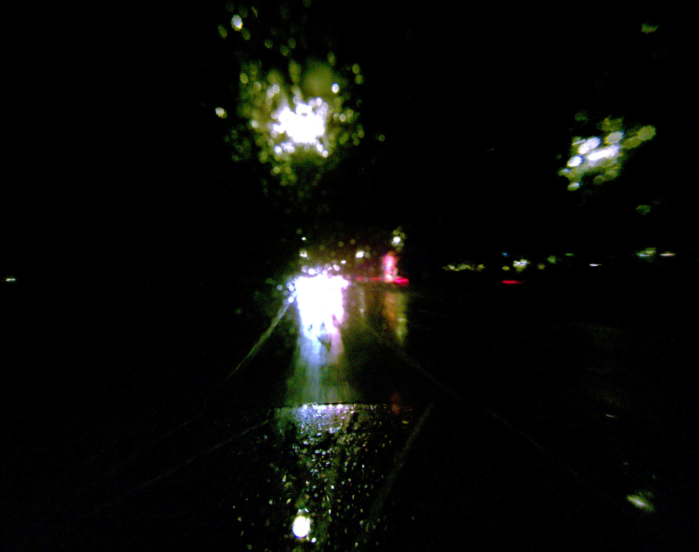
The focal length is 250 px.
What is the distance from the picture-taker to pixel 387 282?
30364 millimetres

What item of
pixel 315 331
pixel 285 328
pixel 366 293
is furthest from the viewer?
pixel 366 293

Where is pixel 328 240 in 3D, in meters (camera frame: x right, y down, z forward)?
(-3.40, -5.73, 37.00)

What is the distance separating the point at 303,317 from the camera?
1080cm

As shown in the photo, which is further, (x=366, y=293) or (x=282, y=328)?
(x=366, y=293)

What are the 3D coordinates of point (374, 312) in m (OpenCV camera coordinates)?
(1.09, 1.57, 11.32)

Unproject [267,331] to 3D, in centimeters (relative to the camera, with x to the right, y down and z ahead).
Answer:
(-261, 164, 766)

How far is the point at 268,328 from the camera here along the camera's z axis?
8032 mm

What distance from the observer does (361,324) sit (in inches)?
345

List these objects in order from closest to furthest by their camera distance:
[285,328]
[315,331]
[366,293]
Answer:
1. [315,331]
2. [285,328]
3. [366,293]

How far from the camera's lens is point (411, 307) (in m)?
12.7

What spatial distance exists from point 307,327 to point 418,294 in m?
12.0

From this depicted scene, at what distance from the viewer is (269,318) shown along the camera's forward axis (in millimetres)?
9671

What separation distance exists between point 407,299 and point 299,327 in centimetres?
973

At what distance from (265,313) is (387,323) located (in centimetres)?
595

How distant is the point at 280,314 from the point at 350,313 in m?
3.20

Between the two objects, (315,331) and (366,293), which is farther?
(366,293)

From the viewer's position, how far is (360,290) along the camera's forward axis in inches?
1158

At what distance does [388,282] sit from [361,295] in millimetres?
9539

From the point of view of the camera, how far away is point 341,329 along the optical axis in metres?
7.90

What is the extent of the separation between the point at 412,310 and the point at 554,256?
817 inches

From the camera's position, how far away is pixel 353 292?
83.7 ft
